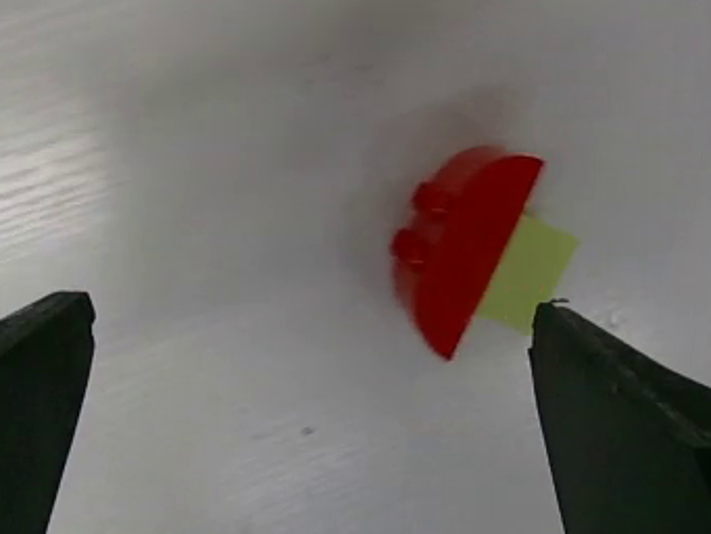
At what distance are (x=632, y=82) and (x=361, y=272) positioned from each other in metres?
0.106

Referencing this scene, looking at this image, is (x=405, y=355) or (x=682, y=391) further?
(x=405, y=355)

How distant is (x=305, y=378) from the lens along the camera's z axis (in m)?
0.266

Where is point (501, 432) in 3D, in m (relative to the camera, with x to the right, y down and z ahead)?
(0.049, 0.056, 0.281)

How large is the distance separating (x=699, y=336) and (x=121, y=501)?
0.202m

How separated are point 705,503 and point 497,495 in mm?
214

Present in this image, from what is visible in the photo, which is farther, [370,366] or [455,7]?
[370,366]

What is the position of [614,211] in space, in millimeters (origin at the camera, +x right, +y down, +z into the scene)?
(85, -18, 270)

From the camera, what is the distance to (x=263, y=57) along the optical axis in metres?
0.241

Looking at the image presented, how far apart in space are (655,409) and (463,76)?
17.5cm

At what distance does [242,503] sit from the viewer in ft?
0.894

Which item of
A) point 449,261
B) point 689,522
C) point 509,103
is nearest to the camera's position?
point 689,522

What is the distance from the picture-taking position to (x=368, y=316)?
264mm

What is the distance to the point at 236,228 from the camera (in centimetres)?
25.1

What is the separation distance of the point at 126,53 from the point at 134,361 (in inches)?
3.71

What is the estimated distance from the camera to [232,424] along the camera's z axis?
0.266 m

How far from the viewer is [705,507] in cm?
8.0

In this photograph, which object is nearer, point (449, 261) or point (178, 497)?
point (449, 261)

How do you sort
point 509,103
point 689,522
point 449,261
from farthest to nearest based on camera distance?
point 509,103, point 449,261, point 689,522

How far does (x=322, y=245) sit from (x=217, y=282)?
0.034m

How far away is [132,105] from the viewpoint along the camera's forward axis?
23.9 cm

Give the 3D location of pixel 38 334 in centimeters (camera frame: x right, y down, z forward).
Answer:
(-4.8, 1.0, 12.5)

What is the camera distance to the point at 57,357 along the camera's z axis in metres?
0.133
